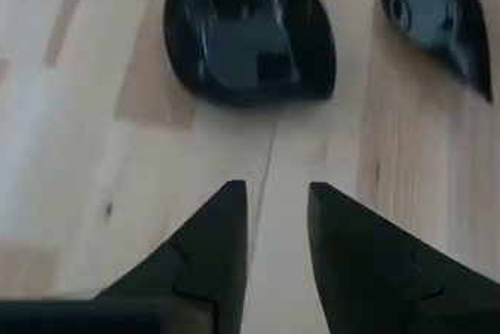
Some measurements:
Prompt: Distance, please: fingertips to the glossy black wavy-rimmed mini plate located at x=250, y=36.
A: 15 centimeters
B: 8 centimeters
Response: A

